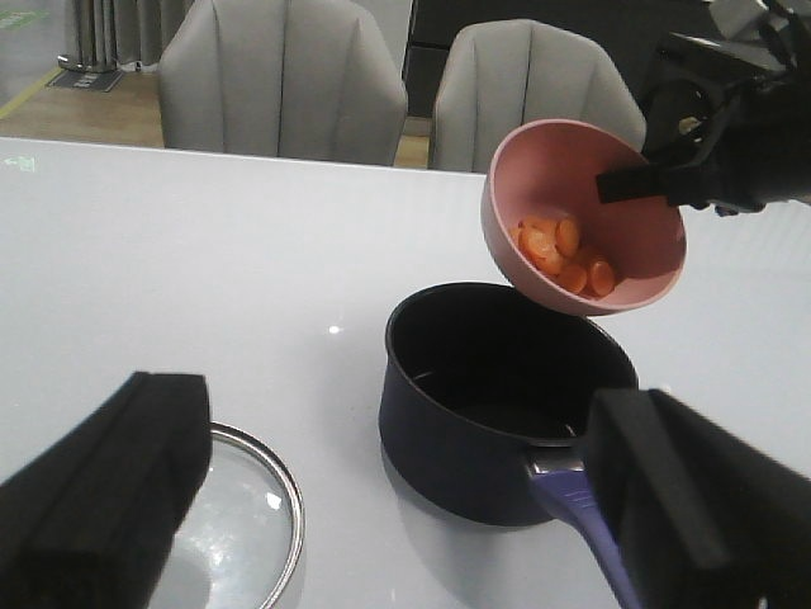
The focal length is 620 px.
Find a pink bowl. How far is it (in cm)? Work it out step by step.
Location: (548, 164)
Endpoints: (482, 217), (679, 217)
Size in the image = 679 - 482 = 197 px
Real size ~ 12.9 cm
Distance from the camera = focal length * real size / size in the image = 620 * 12.9 / 197 = 40.6 cm
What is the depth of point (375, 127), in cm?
127.2
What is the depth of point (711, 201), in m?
0.338
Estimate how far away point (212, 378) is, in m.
0.478
